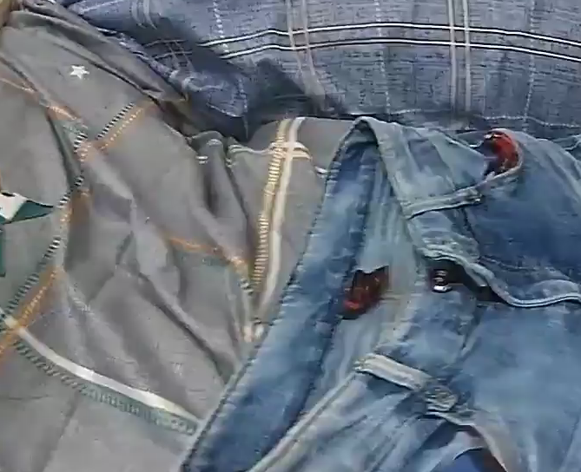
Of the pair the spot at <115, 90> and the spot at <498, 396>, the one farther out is the spot at <115, 90>.
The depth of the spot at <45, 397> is 0.26 metres.
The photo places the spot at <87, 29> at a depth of 0.51 metres.
